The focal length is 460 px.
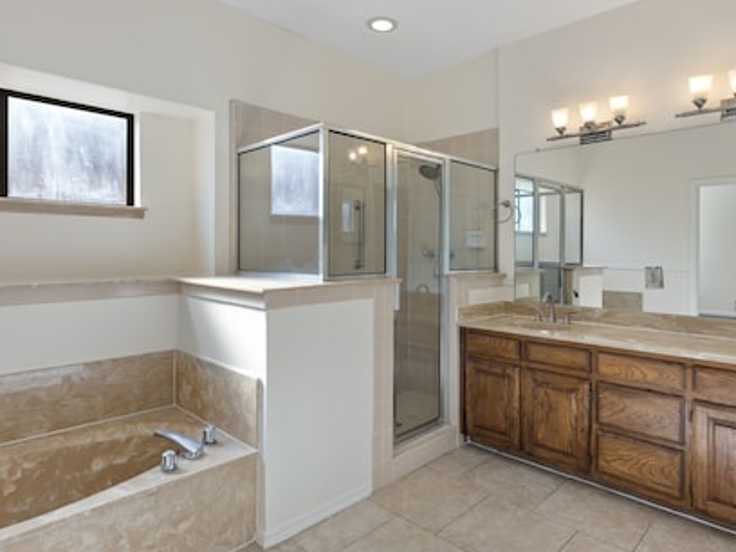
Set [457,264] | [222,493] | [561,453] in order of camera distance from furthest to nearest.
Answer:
1. [457,264]
2. [561,453]
3. [222,493]

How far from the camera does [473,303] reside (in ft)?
10.2

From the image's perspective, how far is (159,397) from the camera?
9.09 ft

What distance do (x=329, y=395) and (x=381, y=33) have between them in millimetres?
2394

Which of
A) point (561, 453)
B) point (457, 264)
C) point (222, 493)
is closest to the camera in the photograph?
point (222, 493)

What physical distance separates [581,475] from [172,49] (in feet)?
10.8

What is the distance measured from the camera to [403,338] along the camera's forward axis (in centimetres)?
293

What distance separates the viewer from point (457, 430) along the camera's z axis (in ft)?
10.1

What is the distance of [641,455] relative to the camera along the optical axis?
87.4 inches

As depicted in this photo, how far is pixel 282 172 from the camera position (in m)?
2.70

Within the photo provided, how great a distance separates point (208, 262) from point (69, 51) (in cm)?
126

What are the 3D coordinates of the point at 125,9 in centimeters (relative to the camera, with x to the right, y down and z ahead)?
(-126, -141, 248)

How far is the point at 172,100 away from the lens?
266 centimetres

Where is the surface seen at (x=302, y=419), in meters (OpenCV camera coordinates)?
(-0.29, 0.68, 2.28)

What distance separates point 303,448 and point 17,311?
4.89 feet

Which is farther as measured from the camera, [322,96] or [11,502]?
[322,96]

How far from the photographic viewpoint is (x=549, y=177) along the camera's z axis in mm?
2997

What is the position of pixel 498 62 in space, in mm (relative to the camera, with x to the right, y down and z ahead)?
(986, -1593, 3212)

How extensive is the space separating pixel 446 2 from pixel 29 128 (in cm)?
242

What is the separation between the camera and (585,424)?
2.42 meters

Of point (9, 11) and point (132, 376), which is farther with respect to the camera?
point (132, 376)

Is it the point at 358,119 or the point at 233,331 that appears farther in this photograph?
the point at 358,119

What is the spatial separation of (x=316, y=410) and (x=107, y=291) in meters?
1.28
